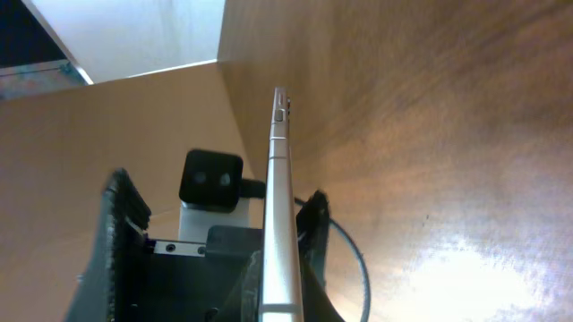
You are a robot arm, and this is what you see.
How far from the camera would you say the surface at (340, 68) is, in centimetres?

Close to 33.8cm.

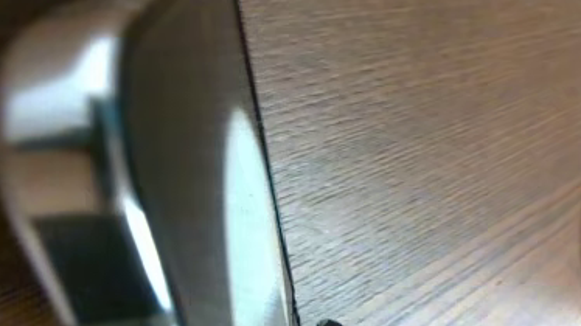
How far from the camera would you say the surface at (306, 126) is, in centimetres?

Close to 12.9cm.

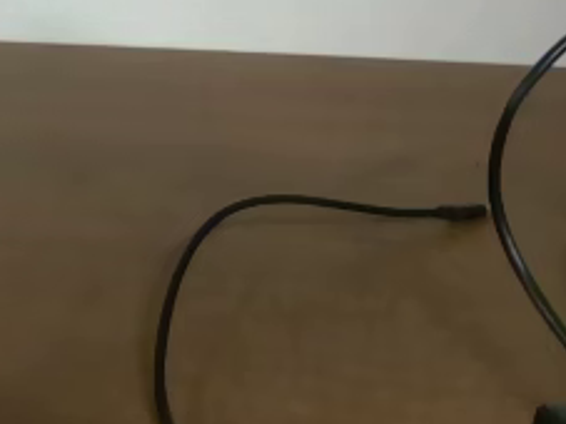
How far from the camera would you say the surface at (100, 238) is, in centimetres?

Close to 42.2cm.

